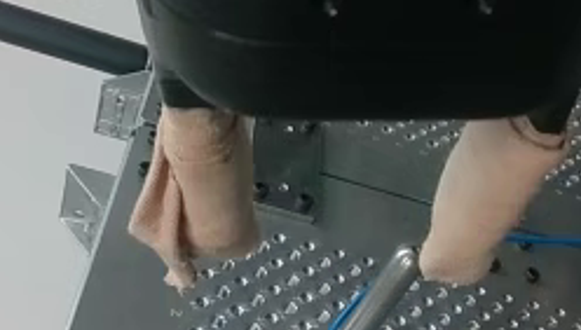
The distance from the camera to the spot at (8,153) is 133.5 cm.
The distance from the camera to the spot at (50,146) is 137.9 cm.
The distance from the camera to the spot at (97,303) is 37.1 cm.
